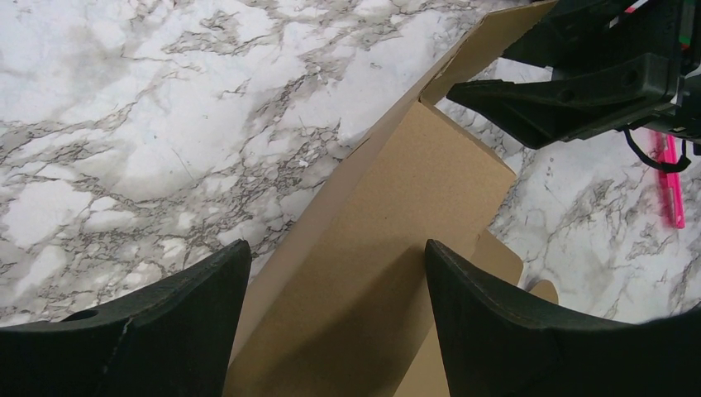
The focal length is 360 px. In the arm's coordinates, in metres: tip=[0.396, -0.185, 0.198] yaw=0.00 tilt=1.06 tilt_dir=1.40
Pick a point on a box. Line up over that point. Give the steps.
Box: at (336, 337)
Where the gripper would land: (336, 247)
Error right in the picture ≈ 0.001 m
Error up in the picture ≈ -0.035 m
Picture right, in the arm's axes = (cos(yaw), sin(yaw)) = (cos(0.00), sin(0.00)) = (1.000, 0.000)
Picture up, in the arm's axes = (-sin(yaw), cos(yaw)) = (0.000, 1.000)
Move = error right × picture right + error up × picture up = 0.001 × (1.000, 0.000) + (-0.035) × (0.000, 1.000) = (0.001, -0.035) m
Target = tip + move = (0.396, -0.185) + (0.001, -0.035) = (0.397, -0.220) m
Length of the move = √(0.001² + (-0.035)²) = 0.035 m
Lined up before moving (within 0.02 m)? 0.035 ≥ 0.02, so no
